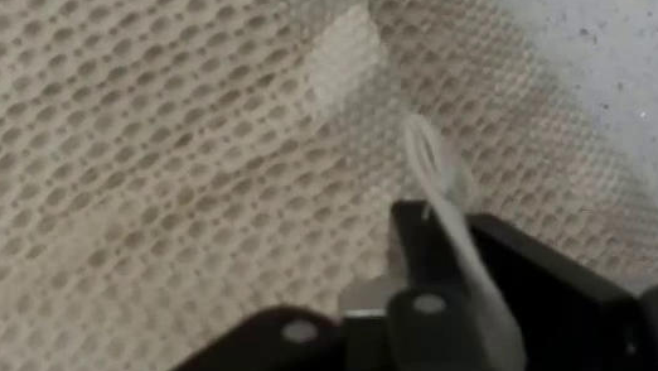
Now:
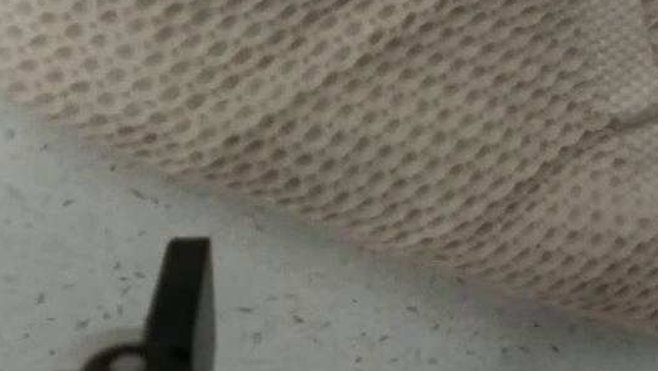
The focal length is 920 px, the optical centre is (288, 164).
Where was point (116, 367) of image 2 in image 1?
on the gripper
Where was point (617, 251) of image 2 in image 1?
hidden
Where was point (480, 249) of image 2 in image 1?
out of view
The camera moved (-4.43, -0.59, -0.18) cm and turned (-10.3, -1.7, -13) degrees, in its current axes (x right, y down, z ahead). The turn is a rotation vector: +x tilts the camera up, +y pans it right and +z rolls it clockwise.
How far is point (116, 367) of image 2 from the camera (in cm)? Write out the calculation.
Same point in image 1: it moves with the camera, so can't triangulate
Depth ≈ 11.2 cm
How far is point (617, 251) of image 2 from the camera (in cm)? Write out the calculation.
Same point in image 1: hidden, so can't triangulate
Depth ≈ 21.4 cm
